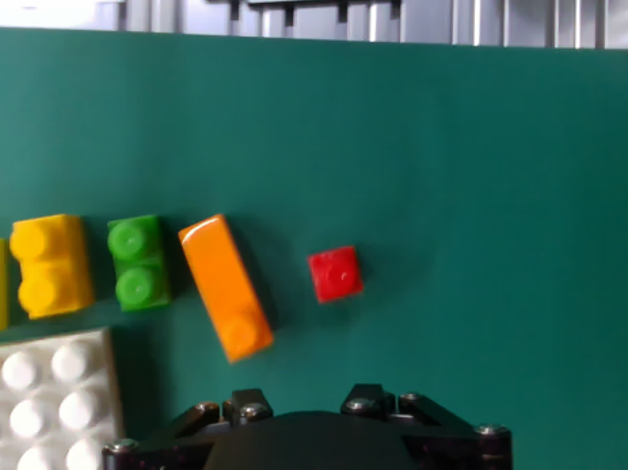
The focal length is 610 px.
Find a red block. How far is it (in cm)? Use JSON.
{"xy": [332, 264], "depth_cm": 40.2}
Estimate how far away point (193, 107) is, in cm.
42.3
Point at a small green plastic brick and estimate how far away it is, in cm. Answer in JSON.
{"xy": [134, 233], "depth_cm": 39.2}
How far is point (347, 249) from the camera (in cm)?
40.7
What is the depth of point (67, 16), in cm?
41.8
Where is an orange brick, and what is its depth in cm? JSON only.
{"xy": [216, 264], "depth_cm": 39.7}
